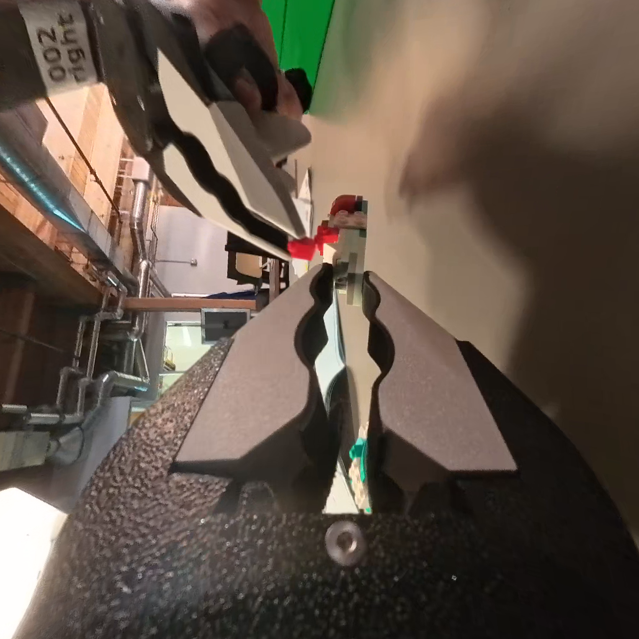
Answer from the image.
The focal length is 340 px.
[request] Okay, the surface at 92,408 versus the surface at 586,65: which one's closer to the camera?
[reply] the surface at 586,65
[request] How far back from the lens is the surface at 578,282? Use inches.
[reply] about 3.2 inches
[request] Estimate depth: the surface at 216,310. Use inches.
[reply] about 88.2 inches
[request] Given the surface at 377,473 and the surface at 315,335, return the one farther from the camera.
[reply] the surface at 377,473
